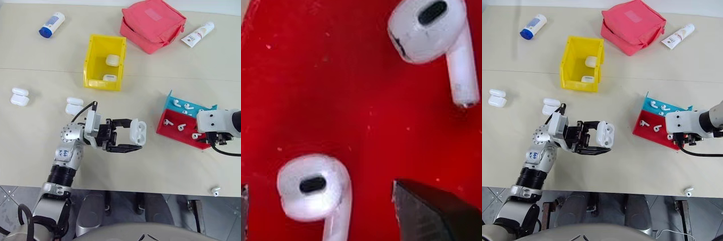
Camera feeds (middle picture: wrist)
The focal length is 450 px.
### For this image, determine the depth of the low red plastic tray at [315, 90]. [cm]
12.1 centimeters

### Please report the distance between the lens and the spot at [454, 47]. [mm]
118 millimeters

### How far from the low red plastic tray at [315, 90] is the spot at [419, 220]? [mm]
49 millimeters

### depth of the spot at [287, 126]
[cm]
11.9 centimeters

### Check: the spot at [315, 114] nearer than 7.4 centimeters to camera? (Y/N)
N

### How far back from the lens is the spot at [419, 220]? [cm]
8.6 centimeters

